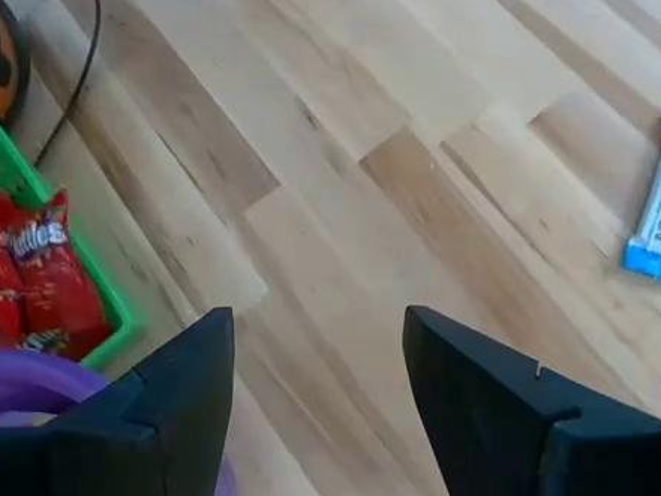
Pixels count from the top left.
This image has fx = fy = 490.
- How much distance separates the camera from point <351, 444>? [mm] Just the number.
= 268
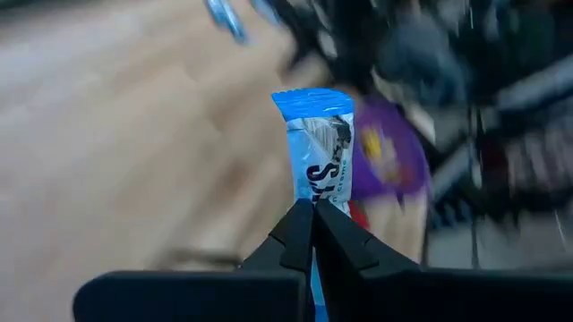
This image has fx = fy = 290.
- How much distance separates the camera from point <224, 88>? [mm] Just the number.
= 488
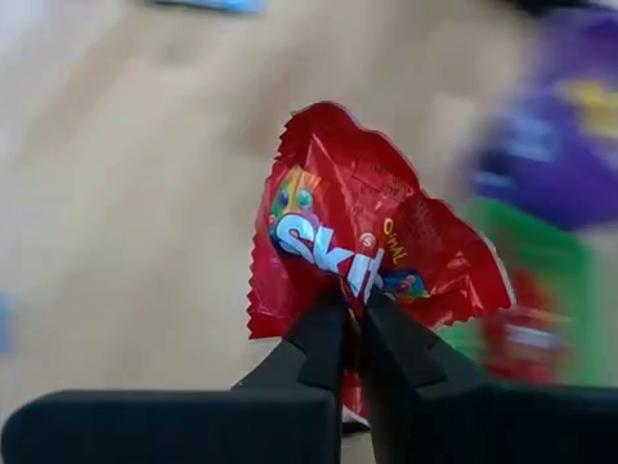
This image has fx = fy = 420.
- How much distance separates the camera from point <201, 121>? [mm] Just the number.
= 321
